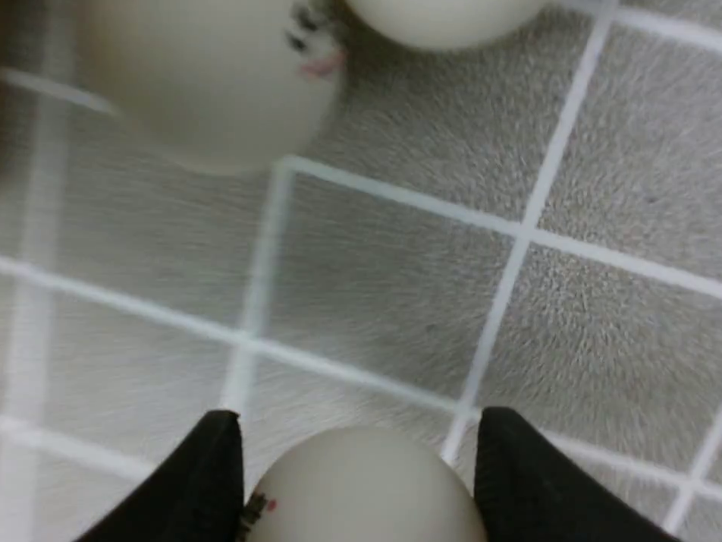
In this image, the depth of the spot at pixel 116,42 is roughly 0.099 m.
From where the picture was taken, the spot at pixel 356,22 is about 0.128 m away.
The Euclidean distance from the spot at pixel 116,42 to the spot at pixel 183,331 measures 0.069 m.
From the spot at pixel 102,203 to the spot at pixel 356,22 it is 0.064 m.
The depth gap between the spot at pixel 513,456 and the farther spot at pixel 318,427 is 0.055 m.
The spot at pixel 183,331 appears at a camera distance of 0.149 m.
